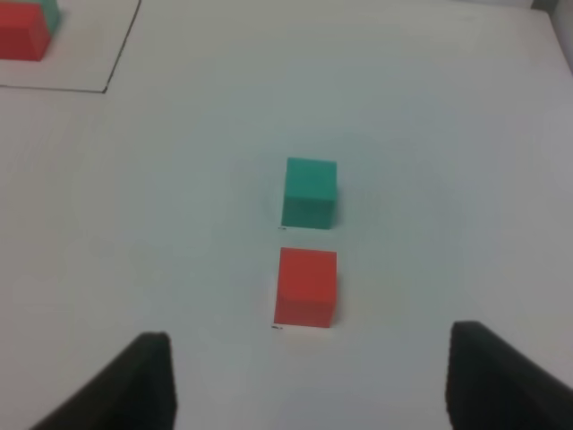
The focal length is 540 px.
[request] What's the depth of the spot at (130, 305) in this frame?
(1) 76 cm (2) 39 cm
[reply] 2
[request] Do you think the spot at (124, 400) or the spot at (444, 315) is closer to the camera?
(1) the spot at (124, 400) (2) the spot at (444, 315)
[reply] 1
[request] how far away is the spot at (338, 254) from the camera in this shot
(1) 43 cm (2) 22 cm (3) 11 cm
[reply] 1
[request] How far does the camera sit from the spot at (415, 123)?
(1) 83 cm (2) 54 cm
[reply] 2
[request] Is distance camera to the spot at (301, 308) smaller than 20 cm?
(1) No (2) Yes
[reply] 1
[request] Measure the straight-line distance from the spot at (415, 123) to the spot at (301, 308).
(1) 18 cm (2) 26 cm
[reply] 2
